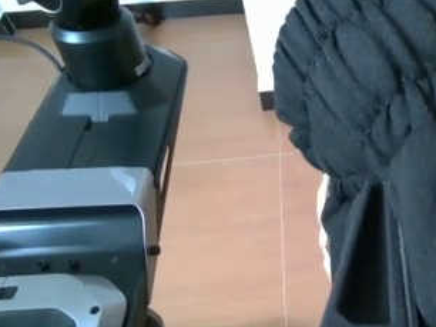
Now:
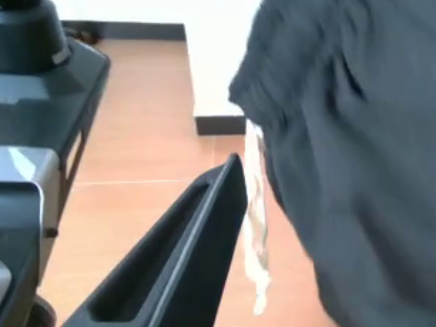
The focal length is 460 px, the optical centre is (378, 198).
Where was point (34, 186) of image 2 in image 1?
[135, 207]
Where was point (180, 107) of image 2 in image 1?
[244, 83]
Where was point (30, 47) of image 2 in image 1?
[115, 63]
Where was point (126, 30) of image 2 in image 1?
[186, 8]
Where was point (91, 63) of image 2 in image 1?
[170, 70]
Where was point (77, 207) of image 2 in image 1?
hidden
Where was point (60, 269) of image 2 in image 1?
hidden
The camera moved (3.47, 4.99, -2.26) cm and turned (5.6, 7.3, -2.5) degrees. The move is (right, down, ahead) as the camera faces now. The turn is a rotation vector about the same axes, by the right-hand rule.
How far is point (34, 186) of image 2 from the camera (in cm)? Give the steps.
Match in image 1: (135, 207)
Lens distortion: too large to triangulate
Estimated depth: about 42.6 cm
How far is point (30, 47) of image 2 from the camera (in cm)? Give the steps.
Match in image 1: (115, 63)
Lens distortion: too large to triangulate
Estimated depth: about 50.0 cm
